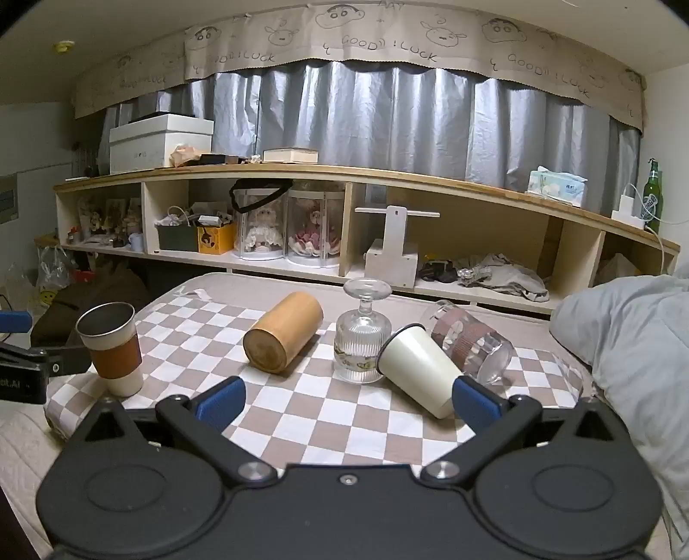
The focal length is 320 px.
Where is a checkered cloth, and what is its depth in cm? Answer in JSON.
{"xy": [310, 414], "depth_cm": 35.8}
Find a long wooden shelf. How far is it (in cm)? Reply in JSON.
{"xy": [345, 224], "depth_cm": 80.4}
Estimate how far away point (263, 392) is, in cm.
38.3
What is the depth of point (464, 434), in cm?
33.5
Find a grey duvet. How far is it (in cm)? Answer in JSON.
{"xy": [625, 336], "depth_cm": 46.4}
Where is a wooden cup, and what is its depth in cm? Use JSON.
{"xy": [282, 332], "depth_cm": 40.5}
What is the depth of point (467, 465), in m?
0.057
